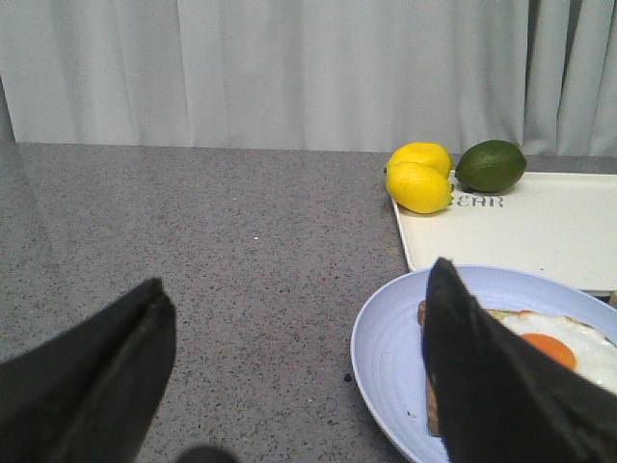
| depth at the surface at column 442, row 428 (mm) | 100 |
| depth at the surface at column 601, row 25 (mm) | 651 |
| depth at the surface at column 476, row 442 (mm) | 86 |
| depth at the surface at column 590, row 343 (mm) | 339 |
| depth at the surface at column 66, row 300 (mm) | 429 |
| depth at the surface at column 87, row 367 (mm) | 73 |
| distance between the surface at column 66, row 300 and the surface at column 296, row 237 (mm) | 233 |
